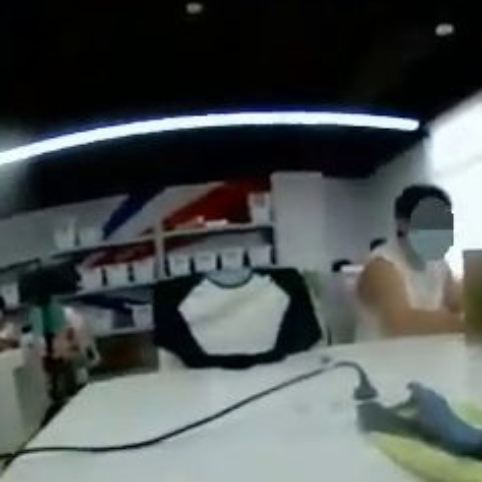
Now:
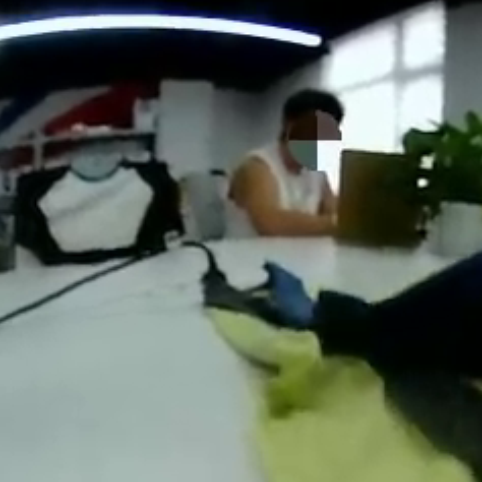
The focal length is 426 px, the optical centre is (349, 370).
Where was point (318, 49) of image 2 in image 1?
[417, 133]
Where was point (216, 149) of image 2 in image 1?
[332, 239]
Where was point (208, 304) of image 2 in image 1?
[370, 426]
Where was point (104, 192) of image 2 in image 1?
[242, 298]
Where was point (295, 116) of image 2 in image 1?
[409, 212]
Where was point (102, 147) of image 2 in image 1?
[223, 240]
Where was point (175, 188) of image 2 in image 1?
[309, 293]
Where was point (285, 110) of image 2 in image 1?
[398, 206]
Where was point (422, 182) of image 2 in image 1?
out of view
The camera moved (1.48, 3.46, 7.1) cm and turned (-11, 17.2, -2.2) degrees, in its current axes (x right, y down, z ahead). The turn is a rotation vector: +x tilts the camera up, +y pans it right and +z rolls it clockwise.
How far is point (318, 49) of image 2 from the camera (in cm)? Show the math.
In image 1: (417, 133)
Lens distortion: too large to triangulate
Estimated depth ≈ 362.8 cm
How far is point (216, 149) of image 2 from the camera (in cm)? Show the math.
In image 1: (332, 239)
Lens distortion: too large to triangulate
Estimated depth ≈ 457.2 cm
